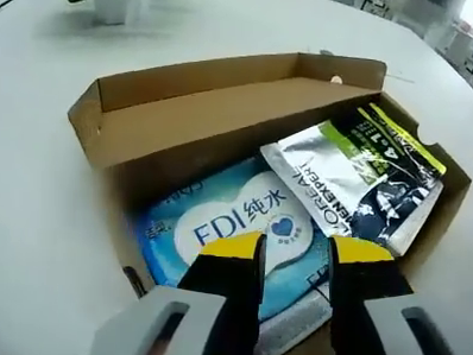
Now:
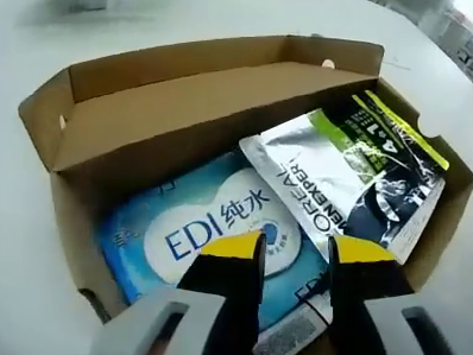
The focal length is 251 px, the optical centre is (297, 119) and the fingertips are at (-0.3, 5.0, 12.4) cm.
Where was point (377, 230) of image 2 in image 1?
[379, 225]
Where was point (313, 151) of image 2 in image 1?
[323, 156]
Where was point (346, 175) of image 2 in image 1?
[352, 176]
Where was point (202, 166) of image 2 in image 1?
[227, 169]
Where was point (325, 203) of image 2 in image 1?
[333, 200]
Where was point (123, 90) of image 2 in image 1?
[148, 102]
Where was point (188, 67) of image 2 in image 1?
[210, 82]
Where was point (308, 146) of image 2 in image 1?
[319, 152]
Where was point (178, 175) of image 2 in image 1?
[205, 176]
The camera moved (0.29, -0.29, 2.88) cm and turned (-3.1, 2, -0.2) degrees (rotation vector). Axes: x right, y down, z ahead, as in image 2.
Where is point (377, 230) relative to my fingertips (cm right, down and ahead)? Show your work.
Match in image 1: (379, 225)
Lens distortion: large, but it mostly cancels out here
Corrected for the turn = (379, 225) rotated by (3.1, -2, 0.2) degrees = (367, 209)
Shift in y = 209 - 230 = -21 px
Pixels from centre = 209 - 119 = 90 px
Depth = (focal length * move down - pixels from centre * move ahead) / shift = (251 * (-0.29) - 90 * 2.88) / (-21) = (-72.79 - 259.2) / (-21) = -331.99 / (-21) = 15.8 cm
Right of the camera: about 5.6 cm
Down from the camera: about 7.9 cm
From the fingertips = (right, down, depth) - fingertips = (5.6, 7.9, 15.8) - (-0.3, 5.0, 12.4) = (5.9, 2.9, 3.4) cm
Between the fingers? no
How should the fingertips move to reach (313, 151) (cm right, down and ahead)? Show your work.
Match in image 1: (323, 156)
Lens distortion: small
Corrected for the turn = (323, 156) rotated by (3.1, -2, 0.2) degrees = (314, 142)
Shift in y = 142 - 151 = -9 px, too small to triangulate
Depth by eye: about 17.9 cm
Right of the camera = (x - centre x) * depth / focal length = (313 - 297) * 17.9 / 251 = 1.1 cm
Down from the camera = (y - centre y) * depth / focal length = (151 - 119) * 17.9 / 251 = 2.3 cm
From the fingertips = (right, down, depth) - fingertips = (1.1, 2.3, 17.9) - (-0.3, 5.0, 12.4) = (1.4, -2.7, 5.5) cm
Between the fingers? no
